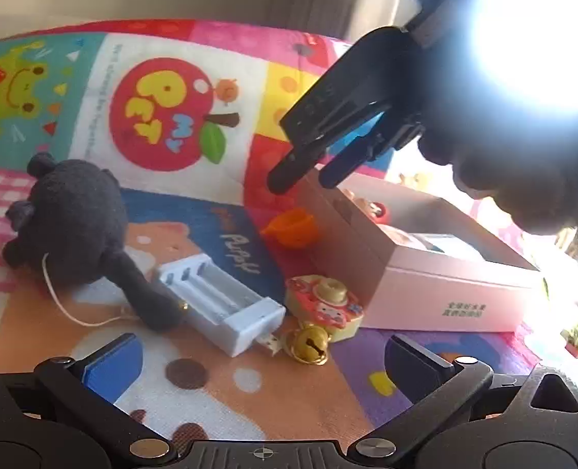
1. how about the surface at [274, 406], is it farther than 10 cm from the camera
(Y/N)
Y
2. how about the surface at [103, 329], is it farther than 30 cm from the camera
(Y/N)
N
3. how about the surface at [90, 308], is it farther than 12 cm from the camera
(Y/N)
Y
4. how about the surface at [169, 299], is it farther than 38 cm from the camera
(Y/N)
N
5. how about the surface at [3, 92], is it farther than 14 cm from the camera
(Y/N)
Y
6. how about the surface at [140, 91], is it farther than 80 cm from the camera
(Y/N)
N
